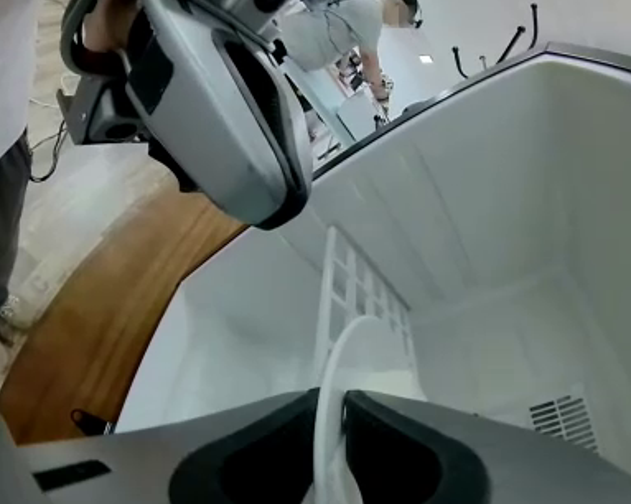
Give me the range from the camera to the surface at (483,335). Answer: 0.225 m
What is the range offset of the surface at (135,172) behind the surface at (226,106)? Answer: 1.292 m
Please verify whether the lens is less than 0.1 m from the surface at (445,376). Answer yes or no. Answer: no
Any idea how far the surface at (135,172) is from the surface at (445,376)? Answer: 1.814 m
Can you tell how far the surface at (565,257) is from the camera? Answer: 0.181 m
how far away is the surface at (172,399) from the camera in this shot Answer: 0.232 m
